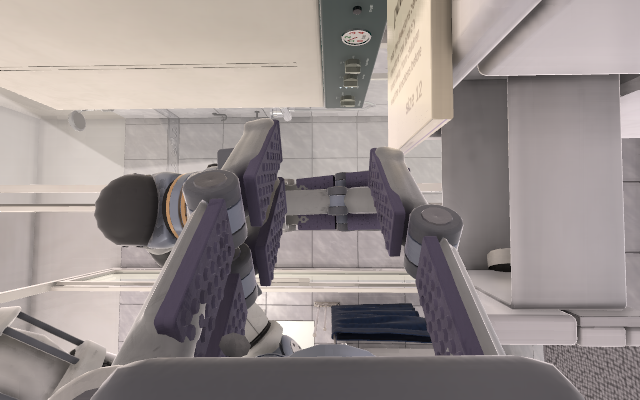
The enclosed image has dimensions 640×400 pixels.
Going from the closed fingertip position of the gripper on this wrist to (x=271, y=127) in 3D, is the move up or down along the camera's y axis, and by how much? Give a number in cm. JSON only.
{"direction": "up", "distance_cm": 2.3}

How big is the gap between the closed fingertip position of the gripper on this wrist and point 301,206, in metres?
0.11

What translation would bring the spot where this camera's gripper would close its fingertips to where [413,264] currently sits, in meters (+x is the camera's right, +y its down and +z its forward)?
(0.025, 0.024, -0.030)

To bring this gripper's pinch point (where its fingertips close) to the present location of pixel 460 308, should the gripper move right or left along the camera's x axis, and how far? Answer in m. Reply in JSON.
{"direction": "right", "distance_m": 0.027}

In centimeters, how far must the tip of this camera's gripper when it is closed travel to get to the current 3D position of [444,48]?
11.6

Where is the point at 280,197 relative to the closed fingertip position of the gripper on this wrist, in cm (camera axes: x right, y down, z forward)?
(-1.9, 0.3, 0.9)

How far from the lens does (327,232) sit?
1.90 m

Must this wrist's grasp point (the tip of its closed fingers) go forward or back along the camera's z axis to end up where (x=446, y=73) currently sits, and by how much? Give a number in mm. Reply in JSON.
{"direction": "forward", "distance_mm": 54}

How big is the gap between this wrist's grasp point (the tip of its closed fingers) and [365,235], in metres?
1.79

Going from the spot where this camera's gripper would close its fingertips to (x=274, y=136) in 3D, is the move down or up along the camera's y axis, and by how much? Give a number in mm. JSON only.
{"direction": "up", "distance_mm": 19}

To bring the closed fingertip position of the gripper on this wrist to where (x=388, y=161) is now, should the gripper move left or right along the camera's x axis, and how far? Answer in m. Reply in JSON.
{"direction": "right", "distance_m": 0.023}

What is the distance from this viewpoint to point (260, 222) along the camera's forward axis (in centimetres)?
10.5

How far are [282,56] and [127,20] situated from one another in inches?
9.17

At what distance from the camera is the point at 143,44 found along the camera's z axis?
1.805ft

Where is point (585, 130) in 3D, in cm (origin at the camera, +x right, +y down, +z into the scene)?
(16.8, -4.4, 21.6)

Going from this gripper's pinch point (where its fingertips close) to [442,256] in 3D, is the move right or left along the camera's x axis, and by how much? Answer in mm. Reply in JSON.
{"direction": "right", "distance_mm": 28}

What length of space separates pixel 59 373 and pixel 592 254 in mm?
487

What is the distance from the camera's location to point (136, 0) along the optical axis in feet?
1.44

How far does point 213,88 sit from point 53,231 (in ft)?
5.98

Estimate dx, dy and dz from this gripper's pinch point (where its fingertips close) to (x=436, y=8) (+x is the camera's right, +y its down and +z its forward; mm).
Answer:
(61, -101, 55)
